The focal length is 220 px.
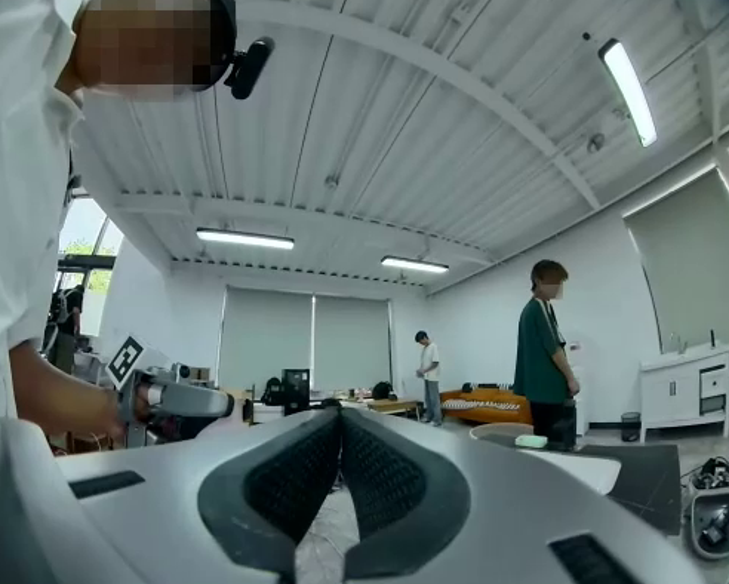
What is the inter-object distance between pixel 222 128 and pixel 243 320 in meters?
3.26

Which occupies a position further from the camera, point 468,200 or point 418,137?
point 468,200

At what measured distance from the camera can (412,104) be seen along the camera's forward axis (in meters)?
1.39

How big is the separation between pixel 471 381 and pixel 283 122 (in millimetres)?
4783

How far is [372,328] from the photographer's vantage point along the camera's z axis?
15.893 feet

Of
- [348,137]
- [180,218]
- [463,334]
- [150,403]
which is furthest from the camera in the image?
[463,334]

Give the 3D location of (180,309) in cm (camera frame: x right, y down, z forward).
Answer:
(-332.4, 28.7, 325.1)

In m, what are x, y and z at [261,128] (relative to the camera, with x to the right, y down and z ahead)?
(-0.793, -1.333, 1.456)

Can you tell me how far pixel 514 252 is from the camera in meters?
3.30

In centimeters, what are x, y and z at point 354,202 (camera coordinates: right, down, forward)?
(-9.7, -101.3, 242.9)

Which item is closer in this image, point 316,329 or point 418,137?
point 418,137

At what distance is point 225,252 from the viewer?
3317 millimetres

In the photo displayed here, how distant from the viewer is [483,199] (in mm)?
2419

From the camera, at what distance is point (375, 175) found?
208.9 centimetres

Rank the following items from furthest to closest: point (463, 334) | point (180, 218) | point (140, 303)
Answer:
1. point (463, 334)
2. point (140, 303)
3. point (180, 218)

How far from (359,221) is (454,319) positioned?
10.067 feet

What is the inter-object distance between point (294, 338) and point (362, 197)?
292.1cm

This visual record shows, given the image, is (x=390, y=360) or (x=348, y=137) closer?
(x=348, y=137)

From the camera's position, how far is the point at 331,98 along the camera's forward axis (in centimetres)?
131.6

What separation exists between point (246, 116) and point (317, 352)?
3.87 metres

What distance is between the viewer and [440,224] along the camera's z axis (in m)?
2.92

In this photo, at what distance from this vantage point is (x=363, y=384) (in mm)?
4456

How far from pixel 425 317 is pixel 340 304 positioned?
6.977ft
